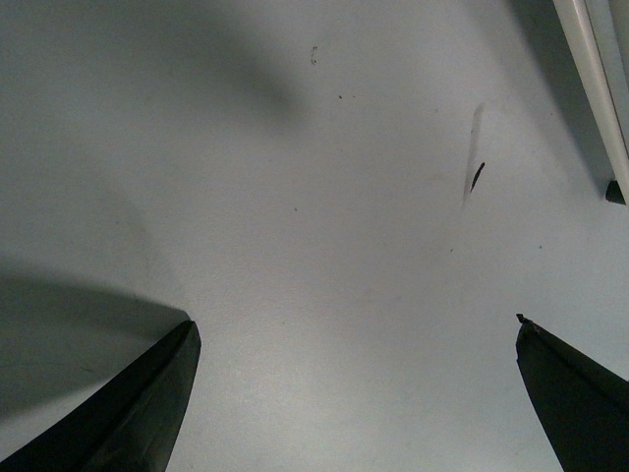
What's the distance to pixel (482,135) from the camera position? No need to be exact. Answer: ~156 mm
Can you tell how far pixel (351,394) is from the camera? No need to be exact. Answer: ~148 mm
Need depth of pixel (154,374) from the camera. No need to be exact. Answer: ~78 mm
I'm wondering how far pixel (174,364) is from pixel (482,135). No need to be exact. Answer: ~139 mm
